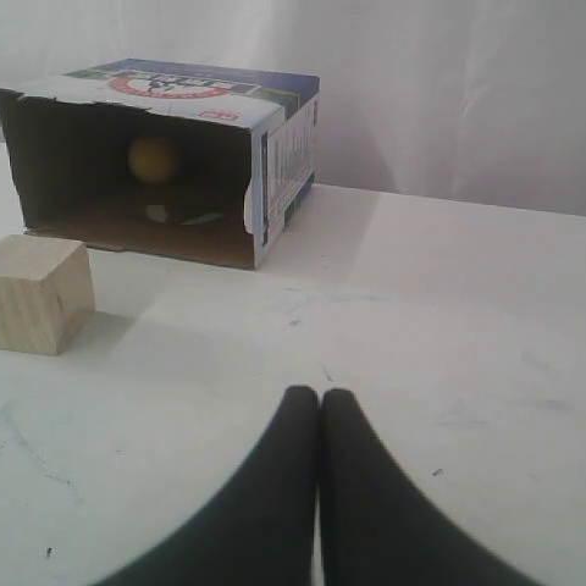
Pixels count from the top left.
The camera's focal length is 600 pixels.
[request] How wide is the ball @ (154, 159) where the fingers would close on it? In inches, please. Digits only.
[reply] 2.3
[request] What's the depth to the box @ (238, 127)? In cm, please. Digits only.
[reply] 49.0
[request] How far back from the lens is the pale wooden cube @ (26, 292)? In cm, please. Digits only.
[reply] 41.3
